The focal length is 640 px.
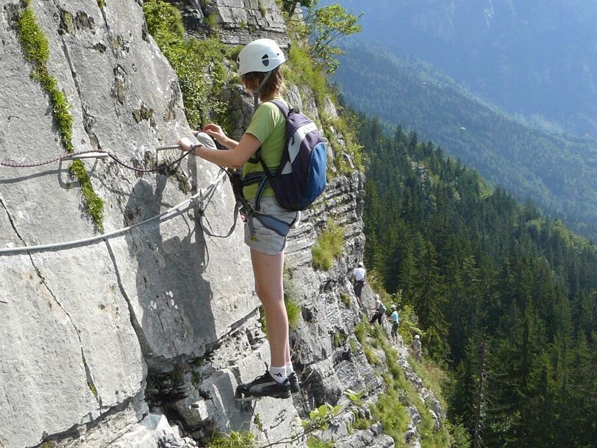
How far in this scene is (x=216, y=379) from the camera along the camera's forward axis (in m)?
6.40

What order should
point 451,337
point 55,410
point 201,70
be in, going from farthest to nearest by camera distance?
point 451,337, point 201,70, point 55,410

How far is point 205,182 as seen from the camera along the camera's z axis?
22.4 ft

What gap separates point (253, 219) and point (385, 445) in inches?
369

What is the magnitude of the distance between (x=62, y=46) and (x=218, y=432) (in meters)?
3.79

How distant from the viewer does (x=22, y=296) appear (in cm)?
444

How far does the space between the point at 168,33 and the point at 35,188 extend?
5.68m

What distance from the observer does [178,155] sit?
656 centimetres

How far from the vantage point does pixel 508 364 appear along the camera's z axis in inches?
2290

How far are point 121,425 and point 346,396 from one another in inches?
339

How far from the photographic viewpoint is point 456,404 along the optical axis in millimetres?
55979

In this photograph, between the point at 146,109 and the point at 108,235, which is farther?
the point at 146,109

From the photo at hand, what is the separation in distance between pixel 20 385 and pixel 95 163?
6.49ft

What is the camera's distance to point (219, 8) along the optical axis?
500 inches

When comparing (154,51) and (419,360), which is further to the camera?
(419,360)

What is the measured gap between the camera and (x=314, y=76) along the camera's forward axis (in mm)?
16178

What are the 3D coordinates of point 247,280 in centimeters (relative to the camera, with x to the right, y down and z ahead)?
(-56, 62, 706)

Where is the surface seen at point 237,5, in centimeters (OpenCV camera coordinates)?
(-128, -456, 1345)

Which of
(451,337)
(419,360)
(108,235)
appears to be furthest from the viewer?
(451,337)

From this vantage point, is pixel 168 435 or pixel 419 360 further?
pixel 419 360

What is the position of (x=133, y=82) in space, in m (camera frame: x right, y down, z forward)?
(-1.59, -1.37, 6.20)

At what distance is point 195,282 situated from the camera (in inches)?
245

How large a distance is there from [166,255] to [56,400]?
178 cm
